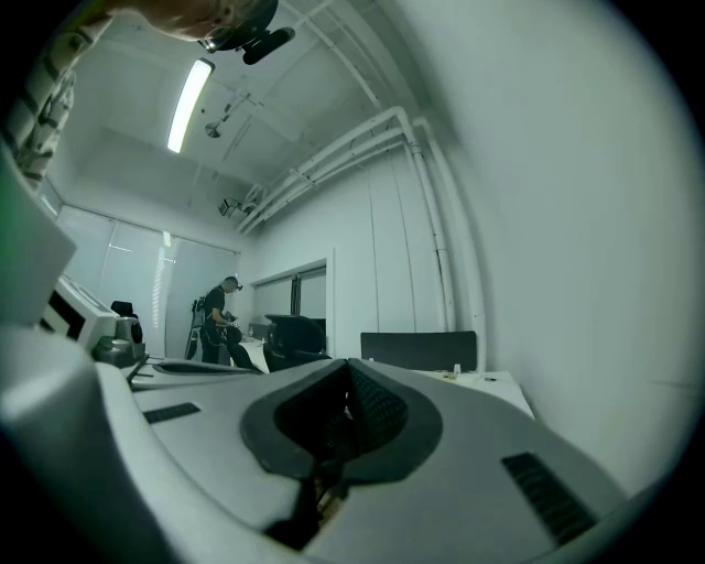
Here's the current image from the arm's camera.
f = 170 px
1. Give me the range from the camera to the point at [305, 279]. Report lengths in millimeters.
2284 millimeters.
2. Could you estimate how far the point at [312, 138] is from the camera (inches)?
79.4 inches.
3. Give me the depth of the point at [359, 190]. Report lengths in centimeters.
177.1 centimeters.
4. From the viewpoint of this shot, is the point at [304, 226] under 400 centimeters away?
Yes.
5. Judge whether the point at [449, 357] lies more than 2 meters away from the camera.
No.
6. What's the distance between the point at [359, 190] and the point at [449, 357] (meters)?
1.816 meters.
